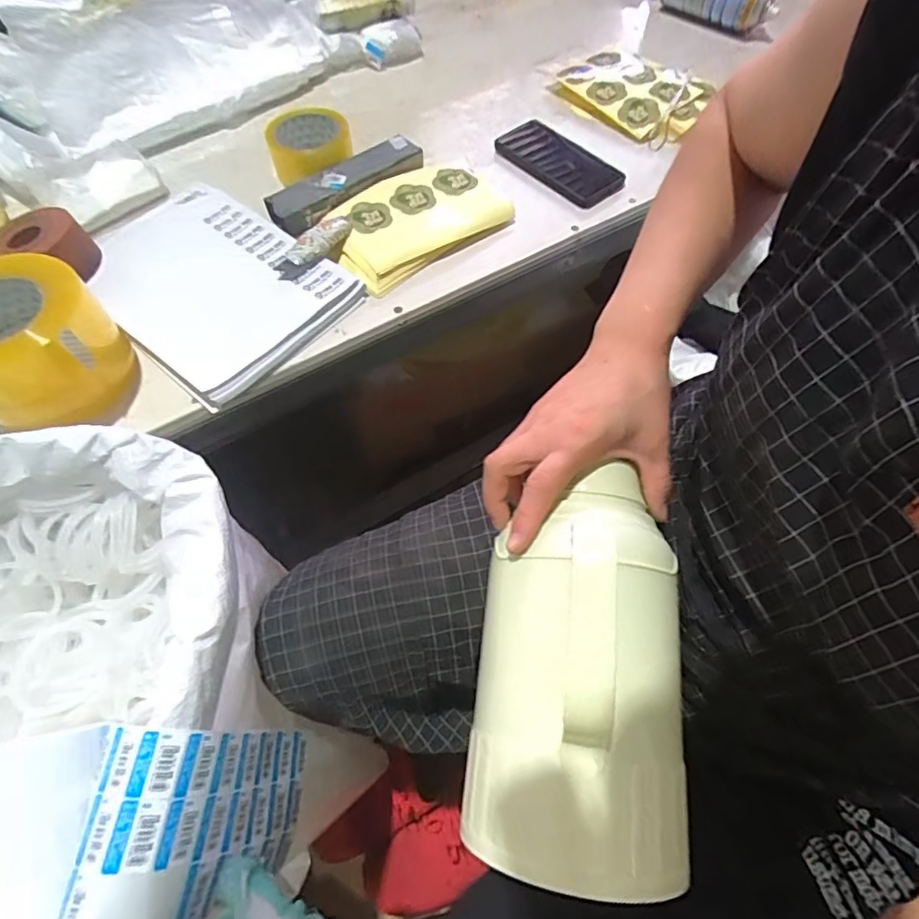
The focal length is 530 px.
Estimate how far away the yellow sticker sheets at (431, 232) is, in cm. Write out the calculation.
Edges: (339, 264), (485, 181)
True span ≈ 20.0 cm
Apparent span = √((485 - 339)² + (264 - 181)²) = 168 px
Depth = focal length × true span / apparent span = 530 × 20.0 / 168 = 63.1 cm
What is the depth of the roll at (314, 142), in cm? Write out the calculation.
Edges: (270, 155), (349, 129)
True span ≈ 10.9 cm
Apparent span = √((349 - 270)² + (155 - 129)²) = 83 px
Depth = focal length × true span / apparent span = 530 × 10.9 / 83 = 69.6 cm
